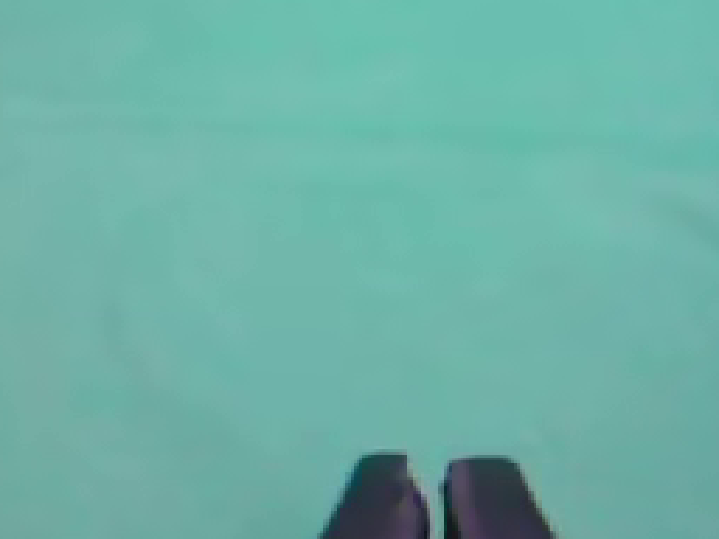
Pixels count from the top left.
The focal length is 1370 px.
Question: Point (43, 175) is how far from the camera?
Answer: 38.1 cm or so.

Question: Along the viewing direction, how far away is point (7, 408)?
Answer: I'd estimate 31.8 cm.

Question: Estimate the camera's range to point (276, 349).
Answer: Somewhere near 32.5 cm.

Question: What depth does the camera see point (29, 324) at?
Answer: The depth is 33.8 cm.

